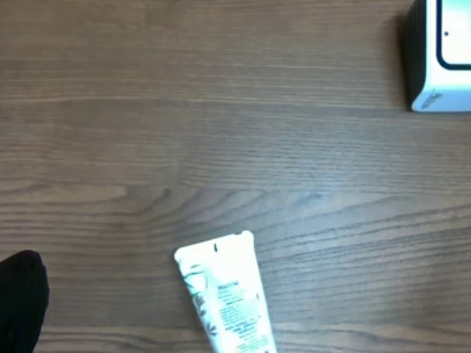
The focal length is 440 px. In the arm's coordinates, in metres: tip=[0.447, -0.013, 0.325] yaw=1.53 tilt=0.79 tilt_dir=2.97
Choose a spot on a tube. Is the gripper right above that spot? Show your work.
Tube: pixel (219, 268)
Where the gripper would land: (225, 271)
Gap right in the image ≈ -0.005 m
Gap up in the image ≈ 0.003 m
Image right, in the arm's axes = (cos(yaw), sin(yaw)) = (cos(1.53), sin(1.53)) = (0.041, 0.999)
Image up, in the arm's axes = (-sin(yaw), cos(yaw)) = (-0.999, 0.041)
Move = gap right * image right + gap up * image up = -0.005 * (0.041, 0.999) + 0.003 * (-0.999, 0.041) = (-0.003, -0.005) m
New position = tip + move = (0.447, -0.013) + (-0.003, -0.005) = (0.444, -0.018) m
Distance to move = sqrt((-0.003)^2 + (-0.005)^2) = 0.006 m
Lined up (within 0.02 m)? 0.006 < 0.02, so yes
